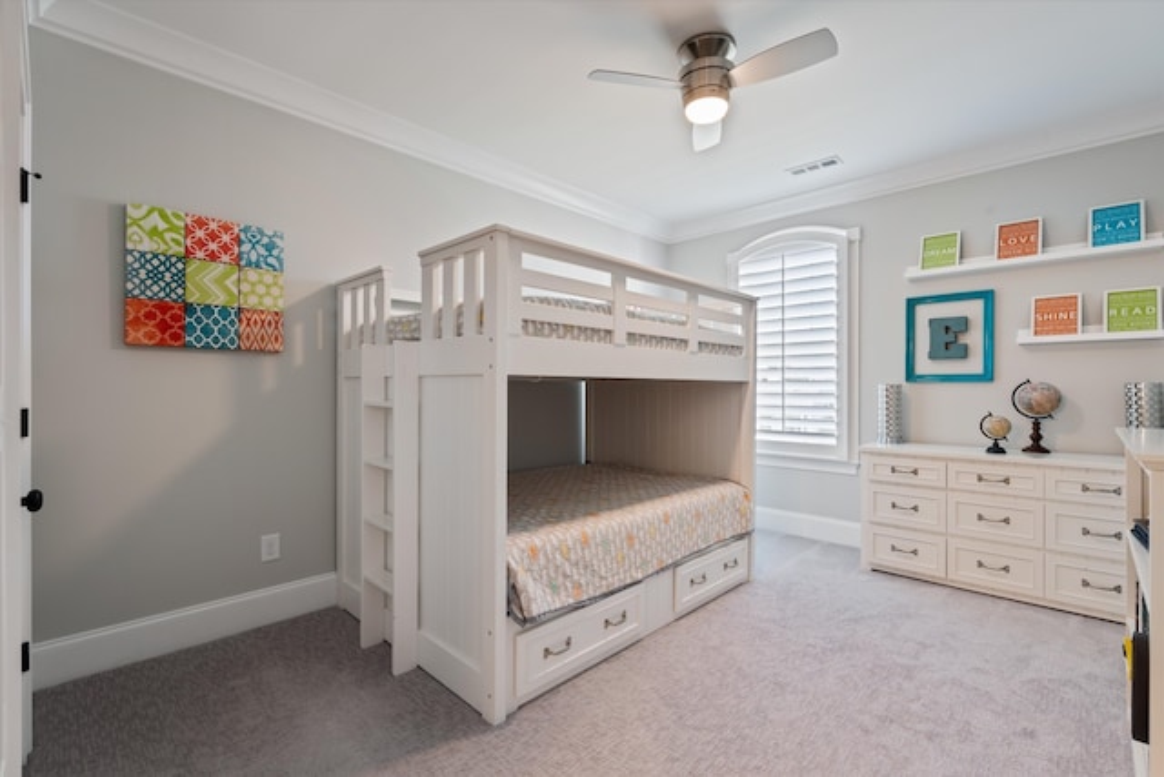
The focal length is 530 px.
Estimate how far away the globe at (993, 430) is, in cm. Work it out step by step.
Edge pixels: (993, 412), (993, 454)
Actual size ≈ 23.9 cm
Apparent size = 454 − 412 = 42 px
Distance = focal length × actual size ÷ apparent size = 530 × 23.9 ÷ 42 = 301.6 cm
